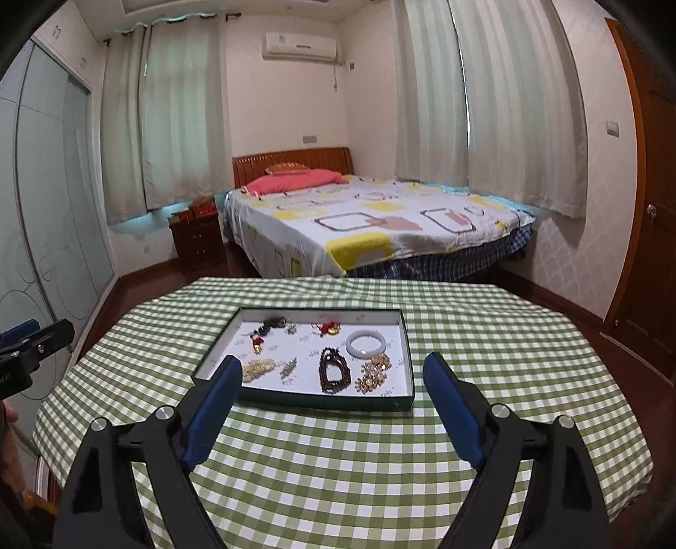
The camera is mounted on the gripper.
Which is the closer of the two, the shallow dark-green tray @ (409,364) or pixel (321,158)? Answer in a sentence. That's the shallow dark-green tray @ (409,364).
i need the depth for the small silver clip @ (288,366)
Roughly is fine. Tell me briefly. Roughly 0.4 m from the viewpoint.
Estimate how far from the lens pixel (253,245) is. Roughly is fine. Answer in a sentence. That's 1.5 m.
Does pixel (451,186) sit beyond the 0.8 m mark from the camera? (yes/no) yes
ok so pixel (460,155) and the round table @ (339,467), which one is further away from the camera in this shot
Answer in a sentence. I'd go with pixel (460,155).
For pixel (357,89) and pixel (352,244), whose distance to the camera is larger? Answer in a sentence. That's pixel (357,89).
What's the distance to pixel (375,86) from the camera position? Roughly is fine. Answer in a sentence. Pixel (375,86) sits about 2.2 m away.
